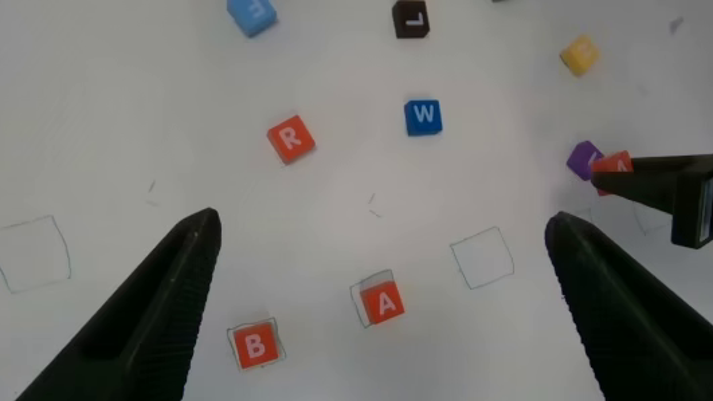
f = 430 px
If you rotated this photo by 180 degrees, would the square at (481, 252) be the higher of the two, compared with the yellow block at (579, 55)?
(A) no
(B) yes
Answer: B
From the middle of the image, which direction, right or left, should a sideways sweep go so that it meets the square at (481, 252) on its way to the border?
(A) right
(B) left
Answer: A
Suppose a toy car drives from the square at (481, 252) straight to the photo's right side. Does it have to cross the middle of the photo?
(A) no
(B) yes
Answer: A
